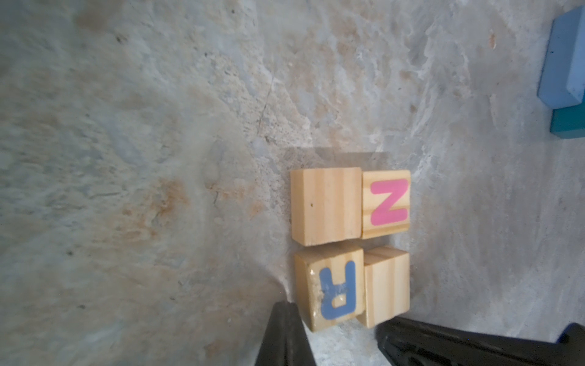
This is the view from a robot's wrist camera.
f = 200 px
Q: The plain wood block at pixel (326, 191) — how wide is it in reality?
A: Roughly 1.3 inches
Q: What depth does the camera see the plain wood block at pixel (326, 191) at?
A: Roughly 3.4 inches
Q: I'd like the distance from the camera to the plain wood cube at pixel (387, 262).
A: Roughly 4.1 inches
Q: How far do you reckon the plain wood block at pixel (326, 191) is from the plain wood cube at pixel (387, 262)?
A: Roughly 2.0 inches
